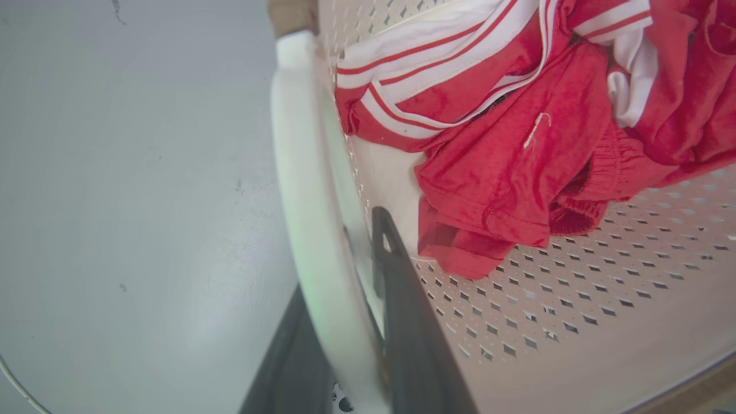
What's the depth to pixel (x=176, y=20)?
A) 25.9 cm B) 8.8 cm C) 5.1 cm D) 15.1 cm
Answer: A)
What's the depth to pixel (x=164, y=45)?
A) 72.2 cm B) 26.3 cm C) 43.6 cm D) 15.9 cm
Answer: B)
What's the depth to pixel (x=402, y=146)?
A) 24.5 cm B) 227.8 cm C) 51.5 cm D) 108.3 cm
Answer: A)
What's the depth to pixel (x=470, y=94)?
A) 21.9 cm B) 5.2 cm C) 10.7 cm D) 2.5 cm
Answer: A)
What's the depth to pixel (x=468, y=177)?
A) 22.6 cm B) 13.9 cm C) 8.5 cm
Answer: A)
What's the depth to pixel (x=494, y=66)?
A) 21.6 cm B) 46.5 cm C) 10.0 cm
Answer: A)
